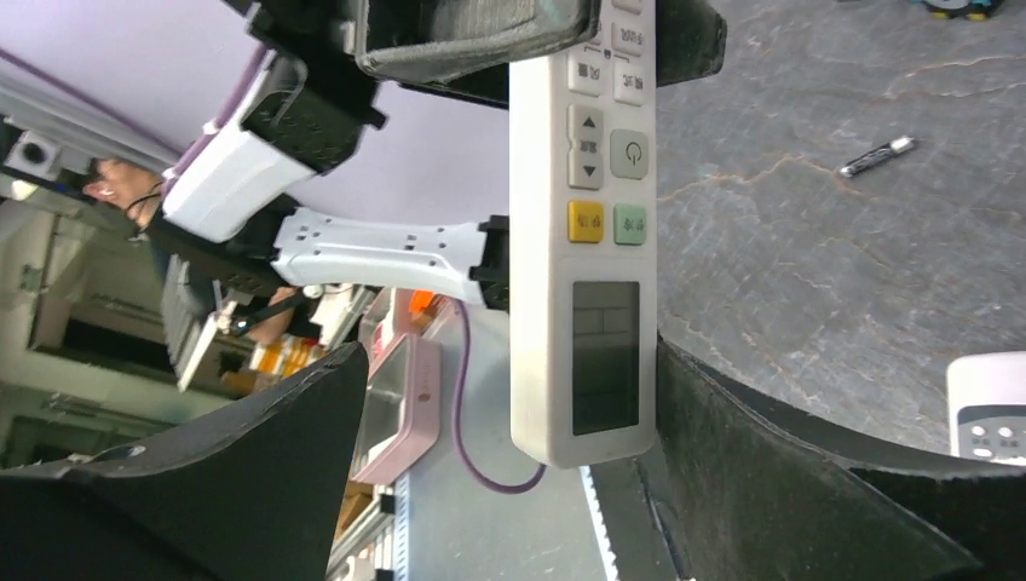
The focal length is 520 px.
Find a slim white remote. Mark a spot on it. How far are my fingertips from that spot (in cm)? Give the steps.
Where the fingertips would meet: pixel (505, 352), depth ≈ 14.9 cm
Slim white remote: pixel (582, 91), depth ≈ 12.5 cm
Forward = object depth - fingertip depth = 12.5 - 14.9 = -2.4 cm
Right of the fingertips ≈ 1.9 cm
Down from the fingertips ≈ -6.5 cm
Distance = √(forward² + right² + down²) = √((-2.4)² + 1.9² + (-6.5)²) = 7.2 cm
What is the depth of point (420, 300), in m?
0.921
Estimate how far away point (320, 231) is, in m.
0.477
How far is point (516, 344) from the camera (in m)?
0.132
